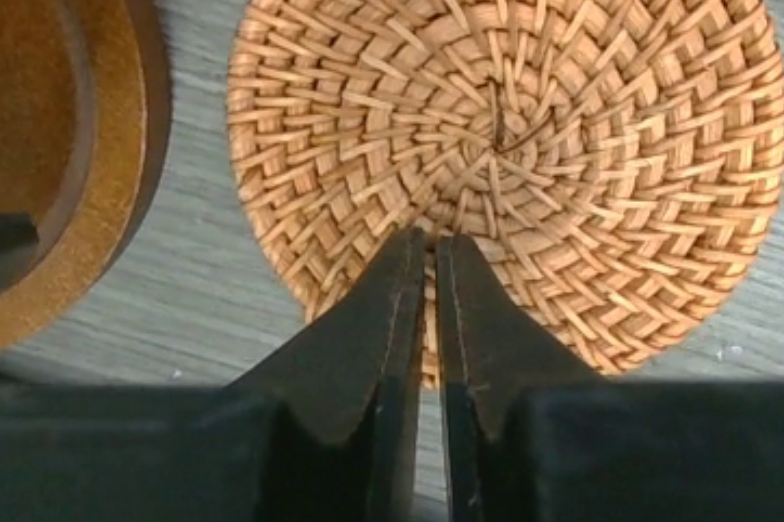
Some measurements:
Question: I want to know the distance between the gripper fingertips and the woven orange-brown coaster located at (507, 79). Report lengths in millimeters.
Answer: The woven orange-brown coaster located at (507, 79) sits 34 millimeters from the gripper's fingertips.

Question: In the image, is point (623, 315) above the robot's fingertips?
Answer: No.

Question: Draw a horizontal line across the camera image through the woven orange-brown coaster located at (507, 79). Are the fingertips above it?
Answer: No.

